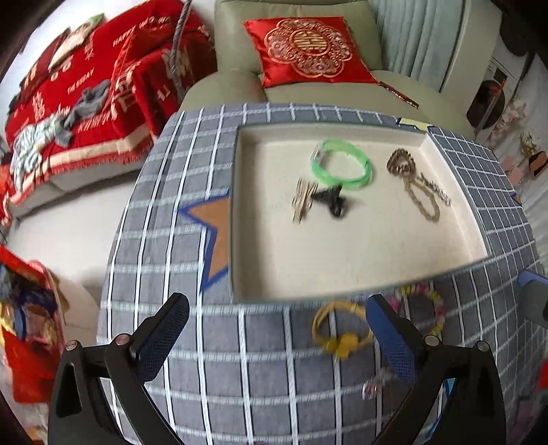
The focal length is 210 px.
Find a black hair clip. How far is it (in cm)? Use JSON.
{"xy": [328, 196], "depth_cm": 20.6}
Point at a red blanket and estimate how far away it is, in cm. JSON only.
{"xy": [143, 107], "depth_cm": 51.0}
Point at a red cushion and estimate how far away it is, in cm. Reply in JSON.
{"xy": [288, 53], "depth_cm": 51.1}
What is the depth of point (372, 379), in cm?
14.1
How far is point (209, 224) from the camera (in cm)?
21.5
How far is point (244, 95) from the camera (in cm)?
46.4
